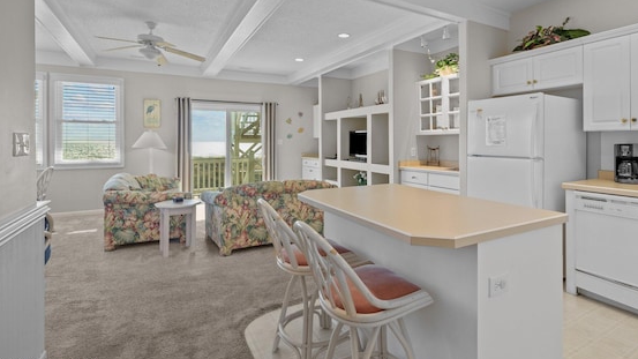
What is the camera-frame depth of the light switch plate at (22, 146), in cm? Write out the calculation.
Edge pixels: (21, 132), (21, 156)
Physical size across the line of sight ~ 11.7 cm
Size in pixels = 156 - 132 = 24 px
Focal length ~ 360 px
Depth = focal length * physical size / size in pixels = 360 * 11.7 / 24 = 175.5 cm
